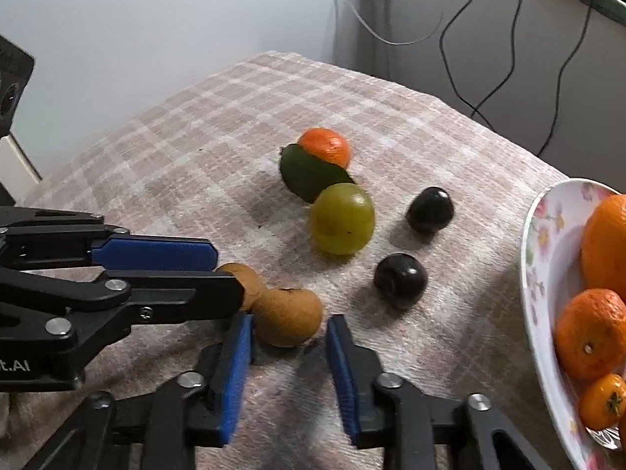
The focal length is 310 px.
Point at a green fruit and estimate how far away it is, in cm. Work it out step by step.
Pixel: (342, 212)
Edge pixels: (342, 183), (342, 255)
Size in the image = 255 - 183 = 72 px
Physical size ≈ 3.4 cm
Distance = focal length · physical size / size in the image = 310 · 3.4 / 72 = 14.6 cm
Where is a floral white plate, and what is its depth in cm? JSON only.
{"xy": [538, 299], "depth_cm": 9.3}
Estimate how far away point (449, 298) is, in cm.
13.0
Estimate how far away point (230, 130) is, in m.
0.242
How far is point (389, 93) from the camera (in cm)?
24.9
